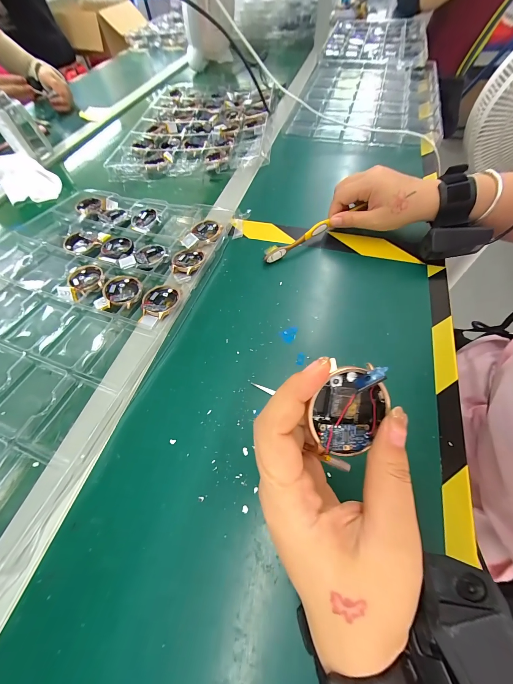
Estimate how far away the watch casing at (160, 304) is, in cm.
29.7
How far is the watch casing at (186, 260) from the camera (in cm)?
32.8
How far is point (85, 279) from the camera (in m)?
0.32
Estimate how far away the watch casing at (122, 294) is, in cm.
30.8
